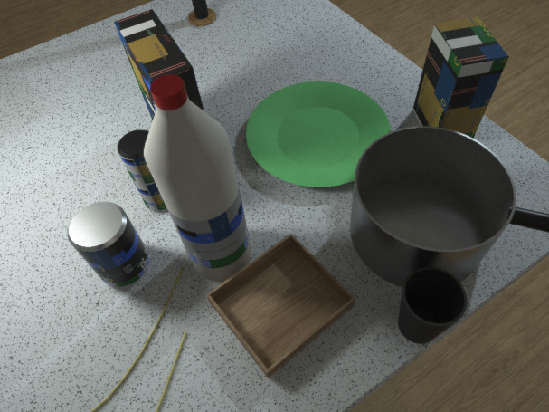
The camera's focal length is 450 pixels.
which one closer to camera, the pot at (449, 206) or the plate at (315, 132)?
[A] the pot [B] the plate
A
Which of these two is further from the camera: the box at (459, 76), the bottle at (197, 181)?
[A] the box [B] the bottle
A
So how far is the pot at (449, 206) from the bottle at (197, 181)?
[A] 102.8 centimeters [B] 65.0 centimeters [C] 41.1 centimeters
C
